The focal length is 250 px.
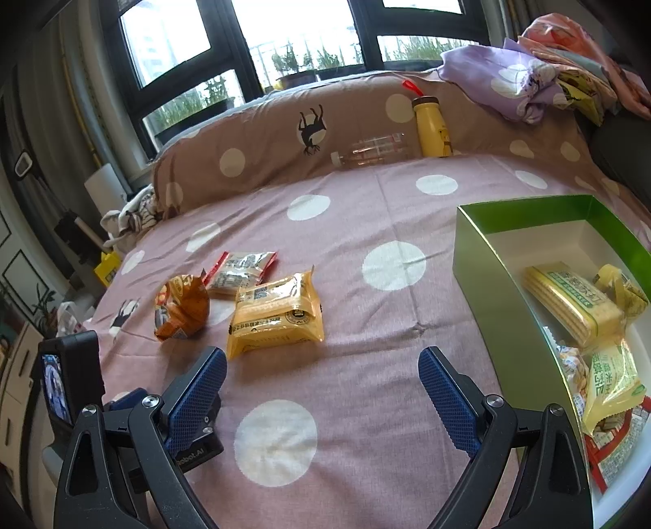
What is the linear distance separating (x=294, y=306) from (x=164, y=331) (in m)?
0.14

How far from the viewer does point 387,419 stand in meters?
0.15

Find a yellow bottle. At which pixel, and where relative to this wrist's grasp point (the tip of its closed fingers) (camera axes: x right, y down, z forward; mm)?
(433, 130), offset (222, -337, 280)

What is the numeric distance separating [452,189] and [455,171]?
2.90 inches

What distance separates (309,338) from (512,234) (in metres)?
0.21

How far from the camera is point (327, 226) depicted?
0.33m

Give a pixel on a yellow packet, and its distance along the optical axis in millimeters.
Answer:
(276, 317), 205 millimeters

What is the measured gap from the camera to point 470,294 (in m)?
0.19

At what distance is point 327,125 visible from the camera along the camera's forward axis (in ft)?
1.55

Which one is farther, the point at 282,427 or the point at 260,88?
the point at 260,88

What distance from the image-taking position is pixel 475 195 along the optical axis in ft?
0.98

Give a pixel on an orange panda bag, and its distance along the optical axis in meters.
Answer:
[183,309], 0.235 meters

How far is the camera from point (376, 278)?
244 mm

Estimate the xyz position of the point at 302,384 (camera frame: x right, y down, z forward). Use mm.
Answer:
(-16, 83, 185)

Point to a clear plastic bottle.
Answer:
(374,150)

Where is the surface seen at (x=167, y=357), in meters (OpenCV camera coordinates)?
(-0.178, 0.090, 0.237)

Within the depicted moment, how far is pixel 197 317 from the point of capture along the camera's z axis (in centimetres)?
24.2

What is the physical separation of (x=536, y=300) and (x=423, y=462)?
17.3cm

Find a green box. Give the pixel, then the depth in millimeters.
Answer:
[488, 260], 142 millimeters

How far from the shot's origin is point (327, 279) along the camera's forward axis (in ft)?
0.86

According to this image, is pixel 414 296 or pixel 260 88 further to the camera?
pixel 260 88

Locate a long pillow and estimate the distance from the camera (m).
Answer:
[264, 150], 0.510 m

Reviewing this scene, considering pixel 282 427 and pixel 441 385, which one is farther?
pixel 282 427
